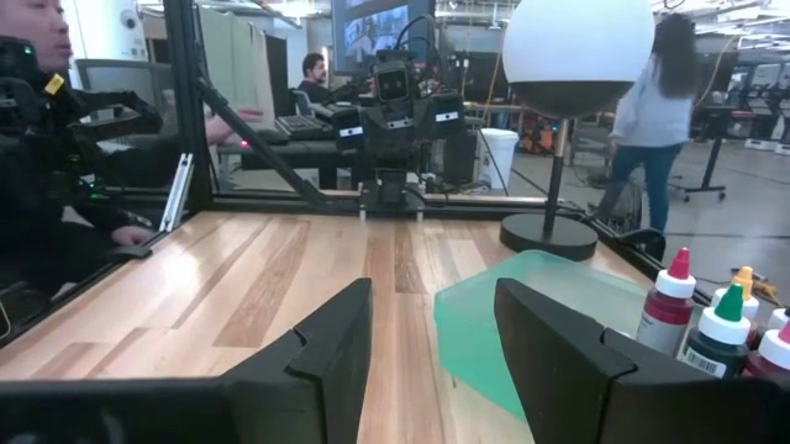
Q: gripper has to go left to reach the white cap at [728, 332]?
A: No
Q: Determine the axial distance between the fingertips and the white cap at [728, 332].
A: 13.5 cm
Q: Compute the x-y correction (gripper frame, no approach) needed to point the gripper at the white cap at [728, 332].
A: 21.9 cm right / 11.0 cm down
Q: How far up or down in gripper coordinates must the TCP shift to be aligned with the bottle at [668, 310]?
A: 13.2 cm down
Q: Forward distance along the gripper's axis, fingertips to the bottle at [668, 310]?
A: 19.7 cm
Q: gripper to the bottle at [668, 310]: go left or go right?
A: Right
